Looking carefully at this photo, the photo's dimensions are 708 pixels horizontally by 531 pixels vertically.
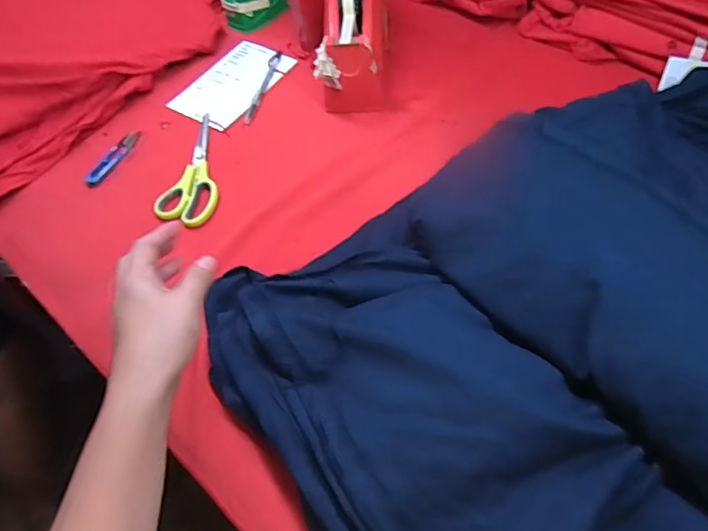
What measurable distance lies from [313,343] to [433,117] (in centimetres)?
36.1

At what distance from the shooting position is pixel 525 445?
35.6 cm

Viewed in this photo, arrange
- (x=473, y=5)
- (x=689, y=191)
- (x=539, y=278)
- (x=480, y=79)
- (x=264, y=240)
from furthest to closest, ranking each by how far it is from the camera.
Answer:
(x=473, y=5), (x=480, y=79), (x=264, y=240), (x=689, y=191), (x=539, y=278)

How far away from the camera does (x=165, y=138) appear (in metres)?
0.718

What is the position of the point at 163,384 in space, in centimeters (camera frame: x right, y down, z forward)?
(-12.4, 7.8, 34.5)

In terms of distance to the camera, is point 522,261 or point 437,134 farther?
point 437,134

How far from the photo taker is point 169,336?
35.3 cm

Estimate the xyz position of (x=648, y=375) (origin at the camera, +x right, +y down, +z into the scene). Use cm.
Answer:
(20.7, 7.8, 35.6)

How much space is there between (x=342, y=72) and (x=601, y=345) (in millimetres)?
442

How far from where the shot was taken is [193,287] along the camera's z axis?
38.2cm

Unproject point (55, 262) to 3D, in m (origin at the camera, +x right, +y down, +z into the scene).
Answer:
(-0.351, -0.002, 0.634)

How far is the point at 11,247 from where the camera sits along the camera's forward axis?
642mm

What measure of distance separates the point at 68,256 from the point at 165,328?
0.365 metres

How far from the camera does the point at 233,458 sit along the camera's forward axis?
18.06 inches

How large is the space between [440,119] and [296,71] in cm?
23.4

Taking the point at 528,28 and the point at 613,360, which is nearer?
the point at 613,360

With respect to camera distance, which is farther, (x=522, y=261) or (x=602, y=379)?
(x=522, y=261)

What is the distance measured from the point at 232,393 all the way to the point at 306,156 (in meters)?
0.316

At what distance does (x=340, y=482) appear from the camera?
0.378 m

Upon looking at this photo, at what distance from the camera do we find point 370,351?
0.419 metres

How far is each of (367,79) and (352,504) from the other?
48.8 centimetres

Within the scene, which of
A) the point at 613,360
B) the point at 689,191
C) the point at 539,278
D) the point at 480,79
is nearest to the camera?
the point at 613,360

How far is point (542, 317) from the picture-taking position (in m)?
0.406
